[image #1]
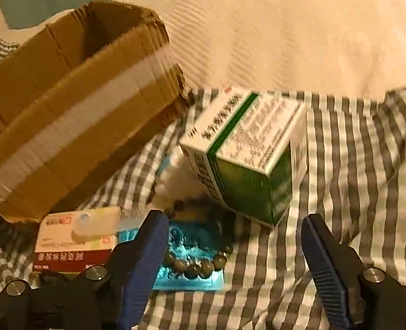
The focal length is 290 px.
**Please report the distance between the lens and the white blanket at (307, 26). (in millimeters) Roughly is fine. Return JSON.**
{"value_mm": 417}

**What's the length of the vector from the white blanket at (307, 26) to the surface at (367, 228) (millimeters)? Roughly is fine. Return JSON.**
{"value_mm": 363}

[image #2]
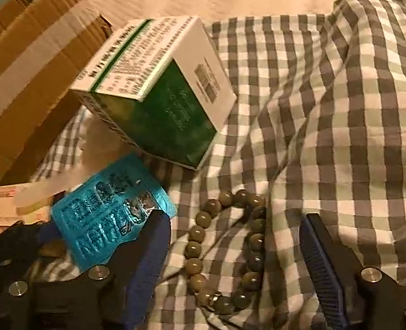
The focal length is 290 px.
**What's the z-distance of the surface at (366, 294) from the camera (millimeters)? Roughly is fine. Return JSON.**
{"value_mm": 66}

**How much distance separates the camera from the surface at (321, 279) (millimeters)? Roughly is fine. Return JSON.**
{"value_mm": 87}

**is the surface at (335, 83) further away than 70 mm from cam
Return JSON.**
{"value": true}

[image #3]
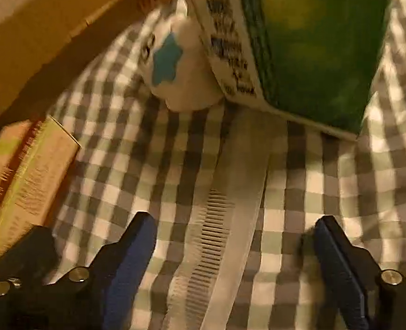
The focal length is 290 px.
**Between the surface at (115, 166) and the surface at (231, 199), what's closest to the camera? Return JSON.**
{"value": "surface at (231, 199)"}

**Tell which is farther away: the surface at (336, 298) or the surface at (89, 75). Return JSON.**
{"value": "surface at (89, 75)"}

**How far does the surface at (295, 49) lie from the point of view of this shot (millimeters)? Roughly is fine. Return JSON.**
{"value_mm": 93}

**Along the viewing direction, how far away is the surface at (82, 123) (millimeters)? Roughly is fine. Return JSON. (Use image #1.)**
{"value_mm": 277}

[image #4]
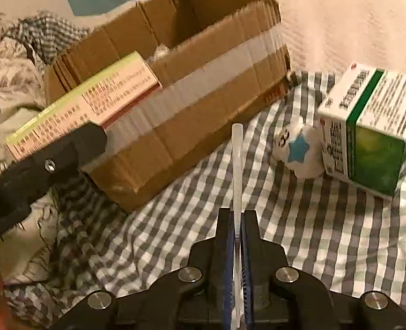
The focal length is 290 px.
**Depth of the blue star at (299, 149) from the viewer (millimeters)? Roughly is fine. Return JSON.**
{"value_mm": 262}

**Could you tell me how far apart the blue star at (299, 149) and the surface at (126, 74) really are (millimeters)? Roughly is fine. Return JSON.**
{"value_mm": 175}

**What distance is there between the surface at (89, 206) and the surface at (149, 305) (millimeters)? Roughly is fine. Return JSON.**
{"value_mm": 320}

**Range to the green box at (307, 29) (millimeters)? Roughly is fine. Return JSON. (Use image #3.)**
{"value_mm": 83}

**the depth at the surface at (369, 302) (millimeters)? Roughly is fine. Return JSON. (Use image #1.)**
{"value_mm": 66}

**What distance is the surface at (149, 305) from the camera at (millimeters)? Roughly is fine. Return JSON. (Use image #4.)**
{"value_mm": 72}

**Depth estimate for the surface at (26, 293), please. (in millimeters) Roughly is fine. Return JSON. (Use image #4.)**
{"value_mm": 239}

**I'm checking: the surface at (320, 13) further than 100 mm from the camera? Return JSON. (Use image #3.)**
{"value": false}

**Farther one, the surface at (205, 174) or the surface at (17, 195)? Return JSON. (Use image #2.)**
{"value": "surface at (17, 195)"}

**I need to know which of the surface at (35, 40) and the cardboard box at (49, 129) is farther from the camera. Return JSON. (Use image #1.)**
{"value": "surface at (35, 40)"}

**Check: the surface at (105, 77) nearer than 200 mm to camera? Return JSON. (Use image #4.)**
{"value": true}

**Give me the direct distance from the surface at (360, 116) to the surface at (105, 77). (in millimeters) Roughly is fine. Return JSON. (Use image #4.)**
{"value_mm": 178}

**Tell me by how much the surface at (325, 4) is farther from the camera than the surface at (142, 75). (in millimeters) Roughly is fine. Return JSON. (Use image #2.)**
{"value_mm": 109}

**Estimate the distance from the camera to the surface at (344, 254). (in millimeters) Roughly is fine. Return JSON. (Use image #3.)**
{"value_mm": 85}

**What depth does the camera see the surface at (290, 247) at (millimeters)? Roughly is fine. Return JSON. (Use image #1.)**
{"value_mm": 239}

